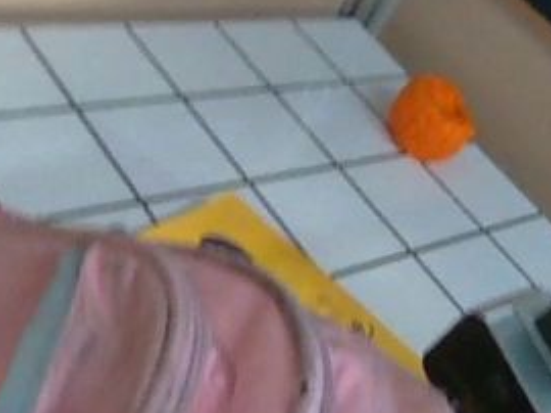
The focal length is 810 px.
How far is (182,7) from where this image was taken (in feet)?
2.599

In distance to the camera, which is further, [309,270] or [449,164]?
[449,164]

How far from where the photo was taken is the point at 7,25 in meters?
0.651

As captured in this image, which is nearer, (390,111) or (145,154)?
(145,154)

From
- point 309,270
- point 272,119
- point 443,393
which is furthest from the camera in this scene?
point 272,119

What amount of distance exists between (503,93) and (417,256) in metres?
0.281

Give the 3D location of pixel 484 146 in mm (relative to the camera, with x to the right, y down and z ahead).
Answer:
(215, -59, 877)

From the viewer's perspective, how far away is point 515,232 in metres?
0.741

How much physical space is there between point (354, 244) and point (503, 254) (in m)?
0.155

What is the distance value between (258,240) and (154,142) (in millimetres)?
123

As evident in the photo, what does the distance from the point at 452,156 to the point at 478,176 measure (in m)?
0.031

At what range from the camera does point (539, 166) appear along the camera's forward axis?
838 mm

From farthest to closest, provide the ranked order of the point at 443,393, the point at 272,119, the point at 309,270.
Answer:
the point at 272,119 → the point at 309,270 → the point at 443,393

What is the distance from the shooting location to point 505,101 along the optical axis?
33.76 inches

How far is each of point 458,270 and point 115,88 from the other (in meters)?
0.308

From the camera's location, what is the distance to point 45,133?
572 millimetres

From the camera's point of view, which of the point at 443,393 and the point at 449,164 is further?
the point at 449,164

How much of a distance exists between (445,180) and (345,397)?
57.2 cm

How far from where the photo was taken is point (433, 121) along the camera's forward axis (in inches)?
28.80

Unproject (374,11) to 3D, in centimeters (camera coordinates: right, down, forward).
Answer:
(10.7, -21.2, 94.3)

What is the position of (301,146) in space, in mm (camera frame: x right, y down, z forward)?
(20, -49, 696)

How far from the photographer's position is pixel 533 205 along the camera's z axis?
2.596 feet

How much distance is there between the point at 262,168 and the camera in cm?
65.0
